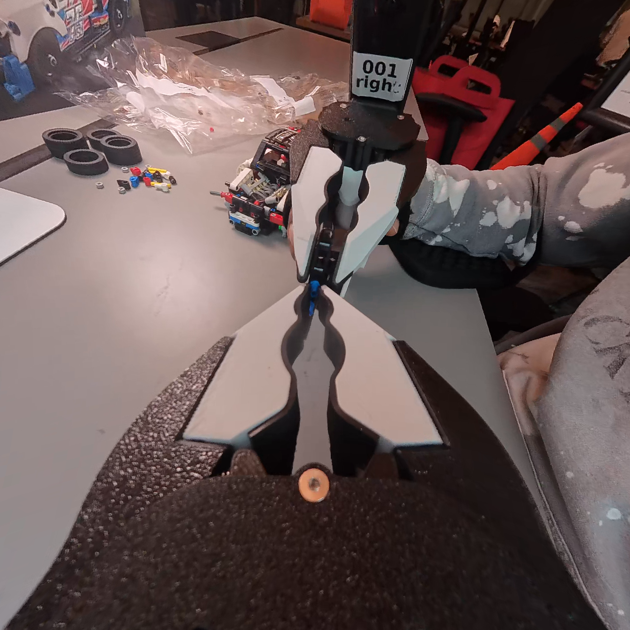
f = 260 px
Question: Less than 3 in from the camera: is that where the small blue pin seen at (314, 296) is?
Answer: No.

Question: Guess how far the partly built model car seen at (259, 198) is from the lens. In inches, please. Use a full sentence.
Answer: The scene depth at the partly built model car seen at (259, 198) is 12.9 in.

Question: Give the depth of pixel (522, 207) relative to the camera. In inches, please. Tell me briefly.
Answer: The picture puts pixel (522, 207) at a depth of 12.5 in.

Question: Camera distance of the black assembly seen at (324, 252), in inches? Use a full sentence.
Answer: In camera coordinates, the black assembly seen at (324, 252) has a depth of 5.8 in.

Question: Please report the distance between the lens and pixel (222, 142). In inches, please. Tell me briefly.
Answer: The distance from the camera to pixel (222, 142) is 18.2 in.

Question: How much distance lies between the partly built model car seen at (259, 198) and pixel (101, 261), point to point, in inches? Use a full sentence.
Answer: distance from the partly built model car seen at (259, 198) to pixel (101, 261) is roughly 7.1 in

